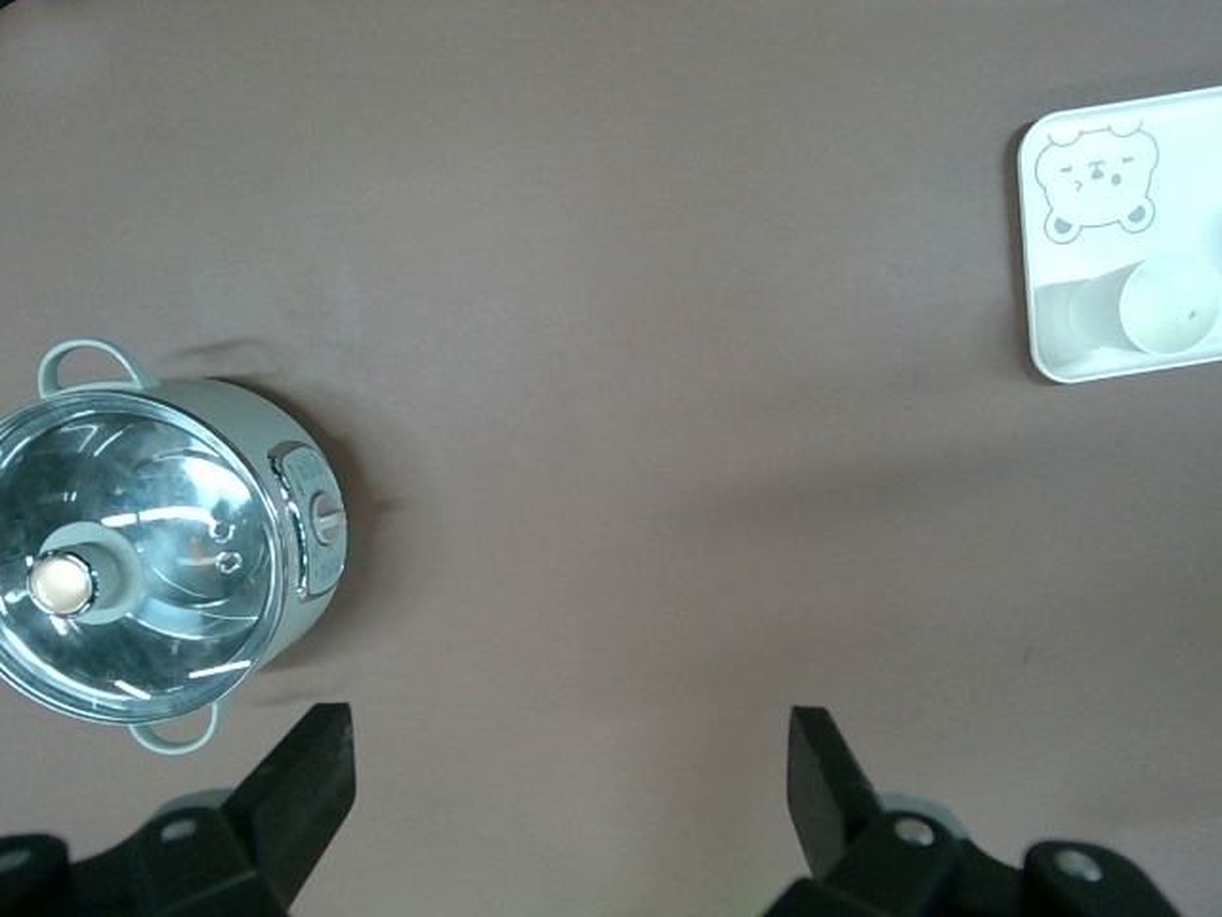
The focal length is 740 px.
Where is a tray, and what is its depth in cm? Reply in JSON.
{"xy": [1117, 180], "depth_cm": 61.4}
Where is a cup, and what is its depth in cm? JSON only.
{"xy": [1159, 304], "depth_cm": 59.8}
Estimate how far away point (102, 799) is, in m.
0.687
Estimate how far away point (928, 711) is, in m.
0.681
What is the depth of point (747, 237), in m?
0.621
